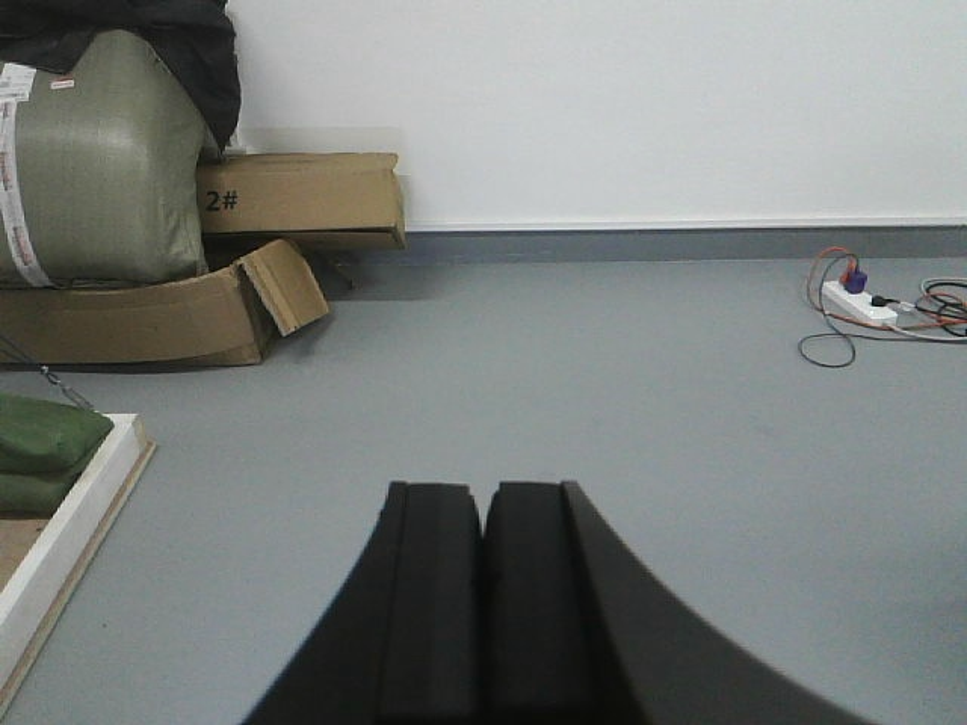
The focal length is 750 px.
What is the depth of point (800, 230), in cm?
223.7
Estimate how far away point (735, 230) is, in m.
2.239
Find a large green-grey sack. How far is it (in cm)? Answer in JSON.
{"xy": [109, 144], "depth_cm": 161.7}
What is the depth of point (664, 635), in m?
0.086
